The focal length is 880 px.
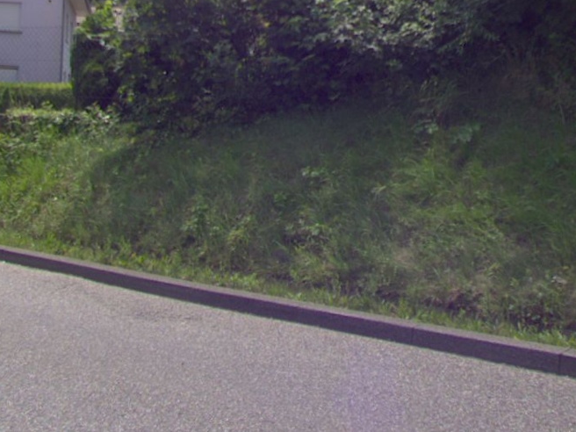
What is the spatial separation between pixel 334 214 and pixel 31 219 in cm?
430

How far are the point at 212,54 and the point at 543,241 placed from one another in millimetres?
5105

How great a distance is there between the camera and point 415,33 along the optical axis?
9428 millimetres

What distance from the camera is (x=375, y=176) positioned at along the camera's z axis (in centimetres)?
832

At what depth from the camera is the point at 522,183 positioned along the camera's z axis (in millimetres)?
7465

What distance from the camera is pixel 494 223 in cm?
716

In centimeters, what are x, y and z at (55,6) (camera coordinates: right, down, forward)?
(-1044, -911, 3834)

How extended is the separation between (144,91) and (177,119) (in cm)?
118

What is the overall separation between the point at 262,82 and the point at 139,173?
1.81m

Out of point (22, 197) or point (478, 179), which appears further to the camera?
point (22, 197)

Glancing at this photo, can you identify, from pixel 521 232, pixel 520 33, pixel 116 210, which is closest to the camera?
pixel 521 232

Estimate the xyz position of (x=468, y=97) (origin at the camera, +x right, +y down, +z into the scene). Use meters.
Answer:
(1.77, -1.14, 8.59)

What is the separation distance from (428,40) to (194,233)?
315 centimetres

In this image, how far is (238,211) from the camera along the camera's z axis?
349 inches

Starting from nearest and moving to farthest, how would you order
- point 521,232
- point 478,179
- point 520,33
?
point 521,232 → point 478,179 → point 520,33

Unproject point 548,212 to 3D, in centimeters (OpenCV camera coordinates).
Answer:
(207, -3, 708)

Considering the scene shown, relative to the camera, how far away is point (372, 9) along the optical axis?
28.7 ft

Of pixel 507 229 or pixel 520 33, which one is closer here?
pixel 507 229

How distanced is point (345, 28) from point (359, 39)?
24 cm

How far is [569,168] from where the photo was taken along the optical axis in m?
7.31

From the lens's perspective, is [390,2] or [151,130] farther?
[151,130]

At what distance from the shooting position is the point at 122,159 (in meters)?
10.6

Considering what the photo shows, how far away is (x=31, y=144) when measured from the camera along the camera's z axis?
39.1 ft
